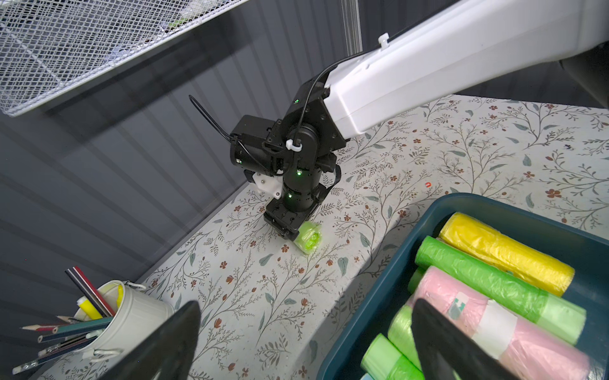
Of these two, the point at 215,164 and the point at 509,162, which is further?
the point at 215,164

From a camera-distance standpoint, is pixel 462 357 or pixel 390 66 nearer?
pixel 462 357

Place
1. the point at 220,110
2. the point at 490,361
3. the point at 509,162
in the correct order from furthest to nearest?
the point at 220,110
the point at 509,162
the point at 490,361

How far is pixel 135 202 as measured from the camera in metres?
0.472

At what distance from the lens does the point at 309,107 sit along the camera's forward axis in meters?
0.209

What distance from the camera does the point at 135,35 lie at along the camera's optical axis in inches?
13.49

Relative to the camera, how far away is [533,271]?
0.262 m

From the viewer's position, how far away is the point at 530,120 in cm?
46.1

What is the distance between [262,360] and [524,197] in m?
0.500

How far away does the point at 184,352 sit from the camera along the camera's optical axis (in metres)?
0.083

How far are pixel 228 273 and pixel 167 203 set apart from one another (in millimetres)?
231

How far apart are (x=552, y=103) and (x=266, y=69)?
70.0 centimetres

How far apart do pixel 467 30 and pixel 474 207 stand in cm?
25.8

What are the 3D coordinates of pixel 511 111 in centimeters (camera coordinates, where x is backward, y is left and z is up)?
(-49.3, -47.9, 16.8)

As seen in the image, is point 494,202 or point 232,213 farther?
point 232,213

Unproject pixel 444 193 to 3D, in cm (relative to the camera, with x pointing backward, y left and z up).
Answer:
(-41.3, -27.1, -0.8)

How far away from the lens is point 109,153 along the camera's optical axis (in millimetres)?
412

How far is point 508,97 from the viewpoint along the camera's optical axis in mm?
555

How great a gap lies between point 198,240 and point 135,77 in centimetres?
34.6

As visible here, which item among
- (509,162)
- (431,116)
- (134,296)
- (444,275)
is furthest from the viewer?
(431,116)

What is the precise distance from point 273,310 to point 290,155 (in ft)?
0.873

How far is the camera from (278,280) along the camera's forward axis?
0.401 m

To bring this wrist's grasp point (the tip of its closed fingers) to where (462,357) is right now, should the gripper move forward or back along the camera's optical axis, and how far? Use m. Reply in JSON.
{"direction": "back", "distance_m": 0.030}

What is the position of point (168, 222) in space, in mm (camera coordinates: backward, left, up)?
(-537, 342, -79)

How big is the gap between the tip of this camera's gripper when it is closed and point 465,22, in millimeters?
198

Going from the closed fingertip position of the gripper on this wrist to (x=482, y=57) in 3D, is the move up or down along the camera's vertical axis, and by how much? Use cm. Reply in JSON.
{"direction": "up", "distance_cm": 13.9}

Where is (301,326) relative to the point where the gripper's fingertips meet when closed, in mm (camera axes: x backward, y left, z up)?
(-245, 4, -156)
